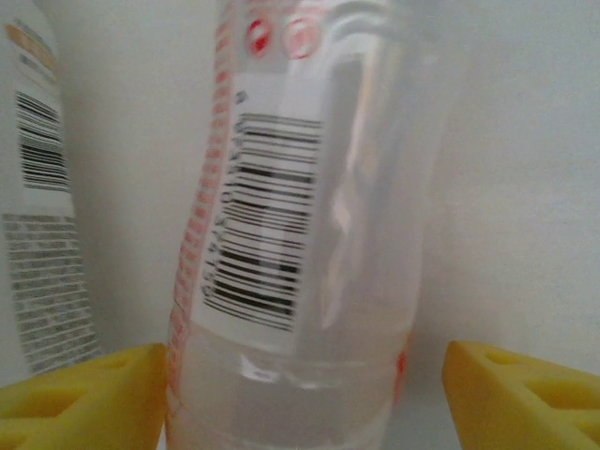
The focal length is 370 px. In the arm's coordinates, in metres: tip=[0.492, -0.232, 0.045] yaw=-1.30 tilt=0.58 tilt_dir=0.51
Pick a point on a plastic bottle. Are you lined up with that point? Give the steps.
Plastic bottle: pixel (298, 274)
Where the gripper would land: (306, 361)
Offset right in the picture ≈ 0.003 m
Offset up in the picture ≈ 0.023 m
Picture right, in the arm's axes = (cos(yaw), sin(yaw)) = (cos(-1.30), sin(-1.30)) = (0.267, -0.964)
Picture up, in the arm's axes = (-sin(yaw), cos(yaw)) = (0.964, 0.267)
Move = offset right × picture right + offset up × picture up = 0.003 × (0.267, -0.964) + 0.023 × (0.964, 0.267) = (0.023, 0.003) m
New position = tip + move = (0.492, -0.232) + (0.023, 0.003) = (0.515, -0.229) m
Length of the move = √(0.023² + 0.003²) = 0.023 m
Lined up (within 0.02 m)? 0.023 ≥ 0.02, so no
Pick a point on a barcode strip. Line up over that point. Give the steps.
Barcode strip: pixel (40, 141)
Where the gripper would land: (306, 361)
Offset right in the picture ≈ -0.075 m
Offset up in the picture ≈ 0.060 m
Picture right, in the arm's axes = (cos(yaw), sin(yaw)) = (cos(-1.30), sin(-1.30)) = (0.267, -0.964)
Picture up, in the arm's axes = (-sin(yaw), cos(yaw)) = (0.964, 0.267)
Move = offset right × picture right + offset up × picture up = -0.075 × (0.267, -0.964) + 0.060 × (0.964, 0.267) = (0.038, 0.088) m
New position = tip + move = (0.492, -0.232) + (0.038, 0.088) = (0.530, -0.144) m
Length of the move = √(0.038² + 0.088²) = 0.096 m
Lined up before moving (within 0.02 m)? 0.096 ≥ 0.02, so no
